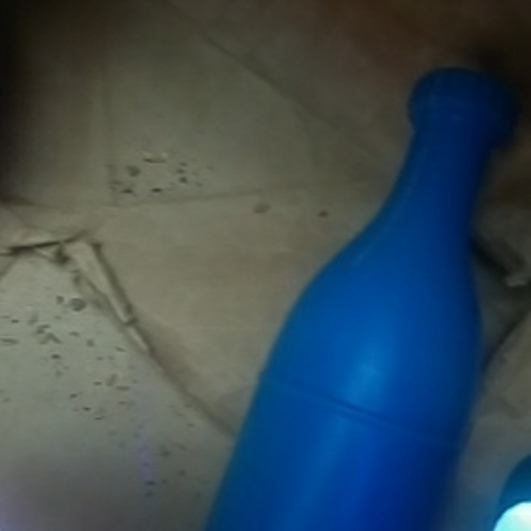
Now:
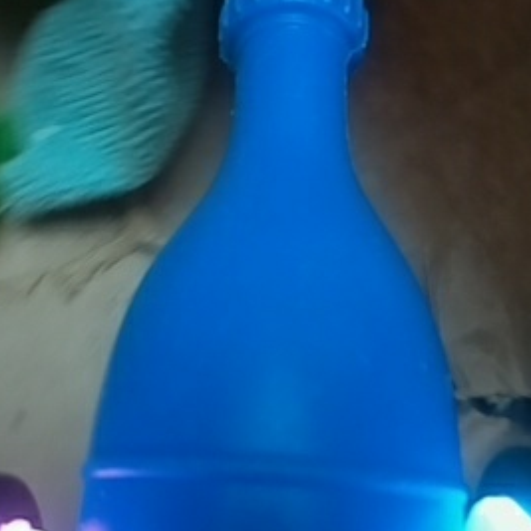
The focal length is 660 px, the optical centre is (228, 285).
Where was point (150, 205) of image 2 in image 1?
[10, 192]
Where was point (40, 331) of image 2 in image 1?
out of view
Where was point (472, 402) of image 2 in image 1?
out of view
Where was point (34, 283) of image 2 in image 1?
out of view
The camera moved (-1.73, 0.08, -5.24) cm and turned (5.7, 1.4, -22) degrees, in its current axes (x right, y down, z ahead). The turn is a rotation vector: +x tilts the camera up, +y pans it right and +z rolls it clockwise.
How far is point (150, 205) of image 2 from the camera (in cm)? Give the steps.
Match in image 1: (10, 192)
Lens distortion: small
With the camera's turn undone = (10, 192) rotated by (-5.7, -1.4, 22) degrees = (34, 179)
Disparity in x = 34 - 150 = -116 px
Pixels from centre = 34 - 228 = -194 px
Depth = (focal length · move right - pixels from centre · move ahead) / disparity = (660 · (-1.73) - (-194) · (-5.24)) / (-116) = (-1141.8 - 1016.56) / (-116) = -2158.36 / (-116) = 18.6 cm
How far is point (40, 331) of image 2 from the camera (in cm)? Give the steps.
Match in image 1: out of view, so can't triangulate
Estimated depth ≈ 17.1 cm
